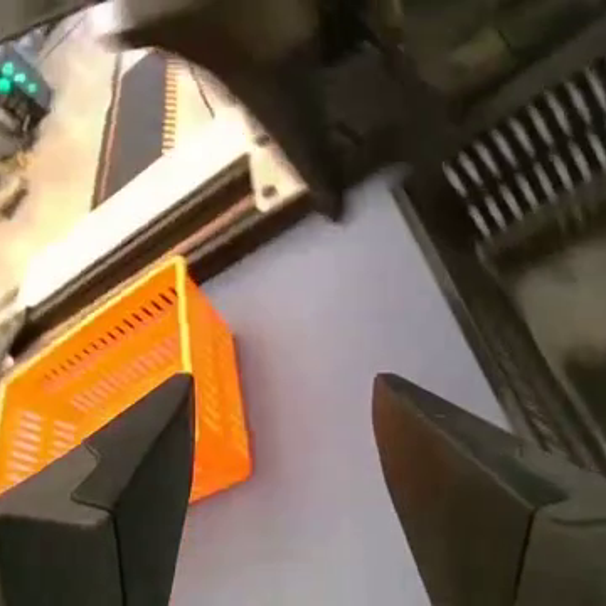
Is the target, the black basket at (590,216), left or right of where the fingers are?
Right
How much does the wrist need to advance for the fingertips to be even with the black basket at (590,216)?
Around 10.6 centimeters
